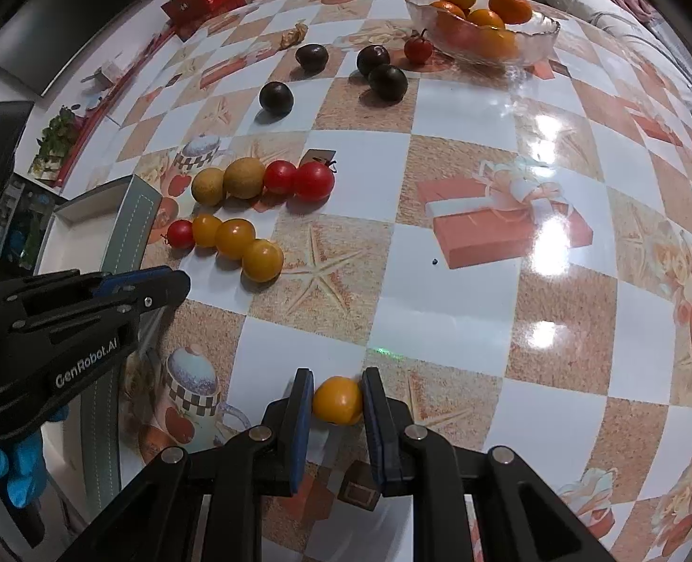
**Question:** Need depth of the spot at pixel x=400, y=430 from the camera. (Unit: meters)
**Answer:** 0.076 meters

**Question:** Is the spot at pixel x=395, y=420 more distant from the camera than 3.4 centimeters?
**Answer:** Yes

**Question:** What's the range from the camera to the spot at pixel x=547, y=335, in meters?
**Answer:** 0.113 meters

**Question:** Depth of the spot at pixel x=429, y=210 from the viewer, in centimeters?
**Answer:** 14.3 centimeters

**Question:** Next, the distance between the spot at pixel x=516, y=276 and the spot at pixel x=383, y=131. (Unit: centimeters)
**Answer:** 11.5 centimeters

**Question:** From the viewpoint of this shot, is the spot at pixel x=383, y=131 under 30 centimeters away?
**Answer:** Yes

